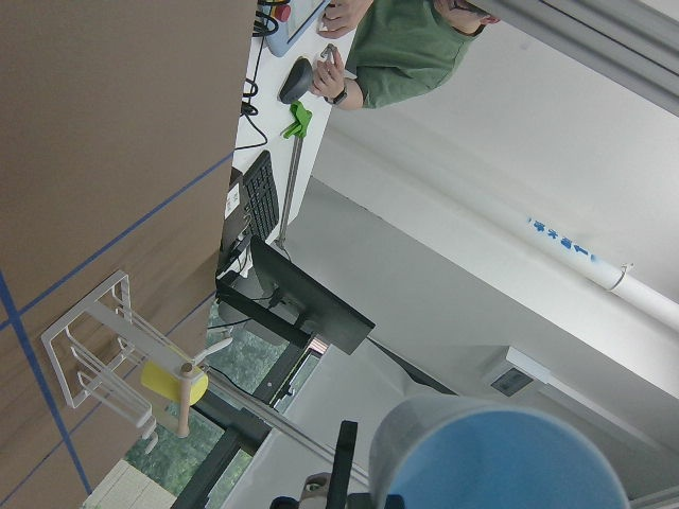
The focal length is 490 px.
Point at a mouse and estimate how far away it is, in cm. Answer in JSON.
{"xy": [298, 82], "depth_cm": 108.1}
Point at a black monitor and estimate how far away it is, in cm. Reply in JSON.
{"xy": [321, 313], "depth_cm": 113.1}
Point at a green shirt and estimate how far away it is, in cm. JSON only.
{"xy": [406, 52], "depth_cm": 139.8}
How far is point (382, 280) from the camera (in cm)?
270.1
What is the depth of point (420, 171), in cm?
258.1
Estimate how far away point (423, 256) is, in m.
2.43
